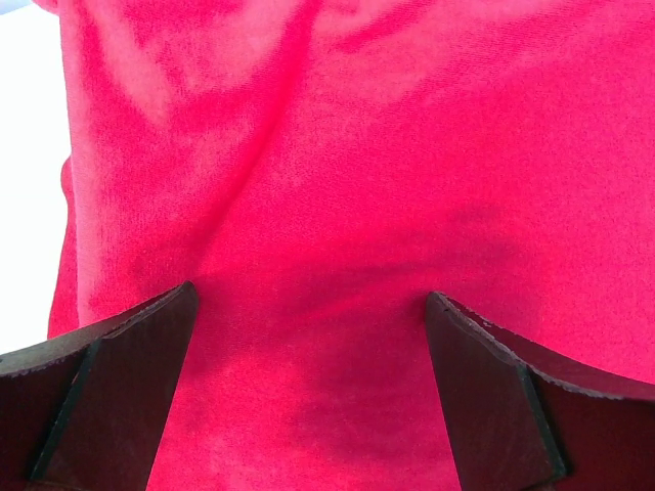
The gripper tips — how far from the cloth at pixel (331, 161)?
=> 5.0 centimetres
